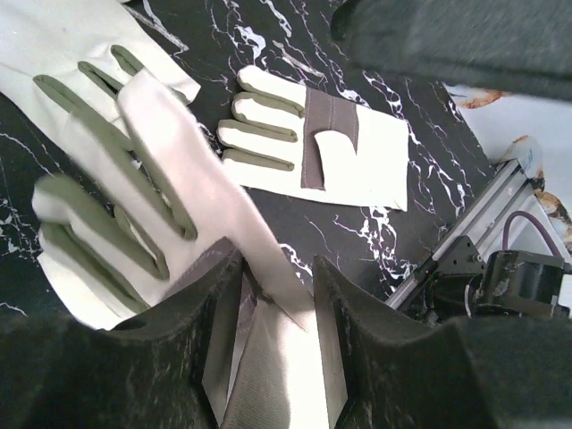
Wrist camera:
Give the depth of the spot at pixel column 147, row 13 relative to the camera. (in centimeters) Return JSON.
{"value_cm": 35.8}
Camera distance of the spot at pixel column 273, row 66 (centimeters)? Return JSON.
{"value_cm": 41.3}
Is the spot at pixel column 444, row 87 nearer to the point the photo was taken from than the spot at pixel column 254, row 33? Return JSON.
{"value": false}
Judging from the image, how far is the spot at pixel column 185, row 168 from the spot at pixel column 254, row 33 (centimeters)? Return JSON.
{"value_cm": 32.3}
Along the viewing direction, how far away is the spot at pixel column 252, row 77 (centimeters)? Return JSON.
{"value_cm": 38.9}
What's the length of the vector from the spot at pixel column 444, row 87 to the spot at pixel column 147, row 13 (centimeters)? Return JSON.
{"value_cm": 43.4}
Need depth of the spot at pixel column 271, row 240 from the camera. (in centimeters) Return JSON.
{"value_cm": 14.4}
